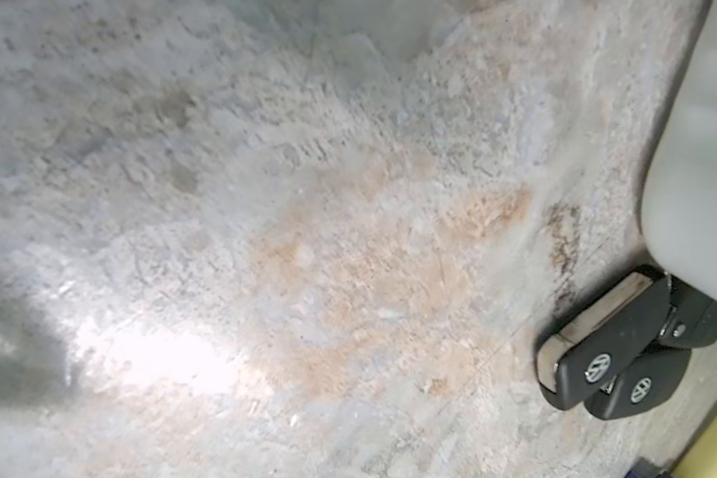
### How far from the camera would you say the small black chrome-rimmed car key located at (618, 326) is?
Roughly 197 mm.

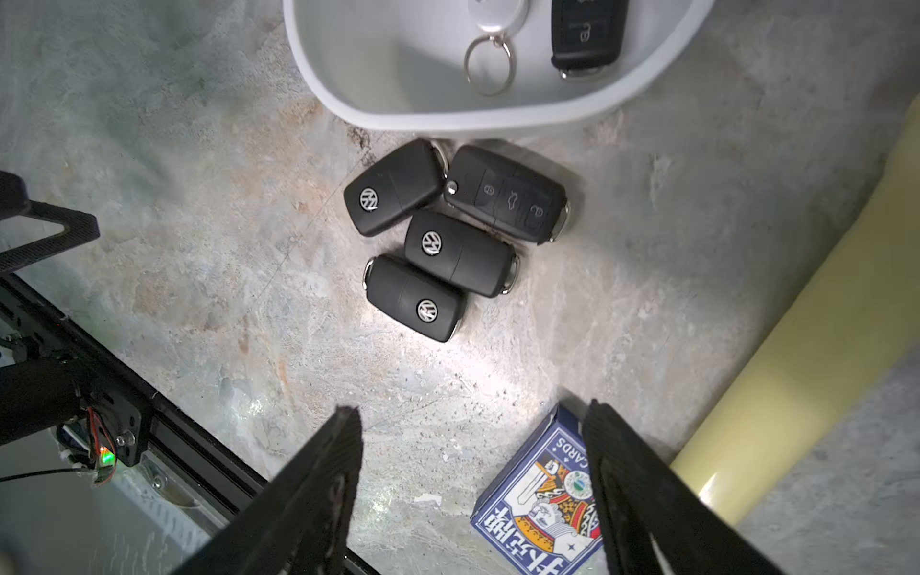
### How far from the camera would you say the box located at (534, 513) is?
Roughly 179 mm.

